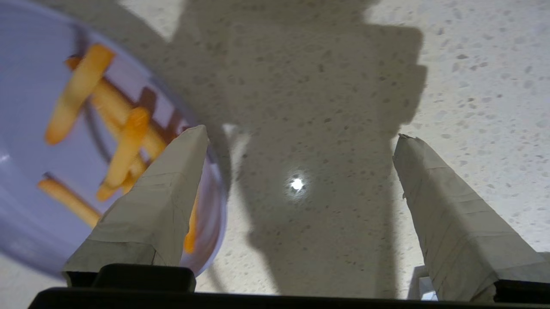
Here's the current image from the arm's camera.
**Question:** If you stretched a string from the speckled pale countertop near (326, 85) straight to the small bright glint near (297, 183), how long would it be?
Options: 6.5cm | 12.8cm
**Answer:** 6.5cm

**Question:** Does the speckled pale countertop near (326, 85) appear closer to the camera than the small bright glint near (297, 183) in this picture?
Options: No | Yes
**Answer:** Yes

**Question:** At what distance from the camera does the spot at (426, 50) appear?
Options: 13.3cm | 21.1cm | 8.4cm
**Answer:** 13.3cm

